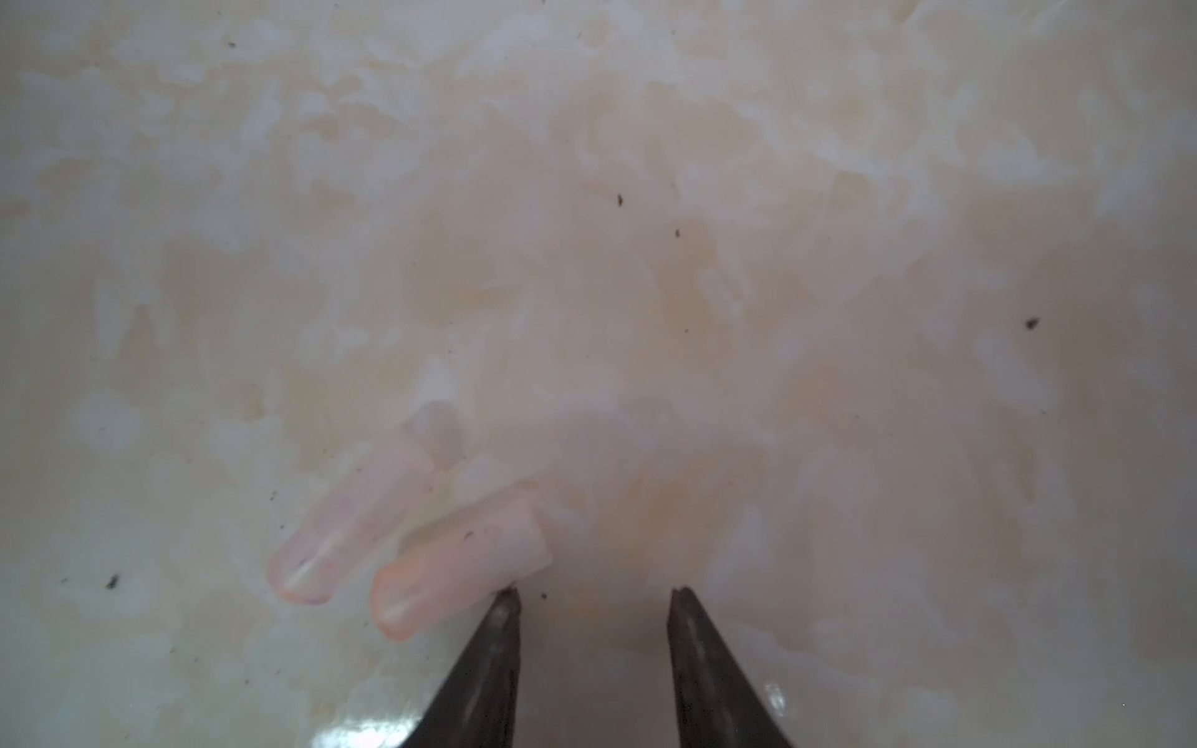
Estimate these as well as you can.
How far does the bare pink pen located at (355,518) lie from the point of view of this shot? A rough figure will do. Write numbers in words. one hundred millimetres
Any idea how wide the bare pink pen located at (355,518) is? A rough figure will do. Write numbers in words. seventeen millimetres
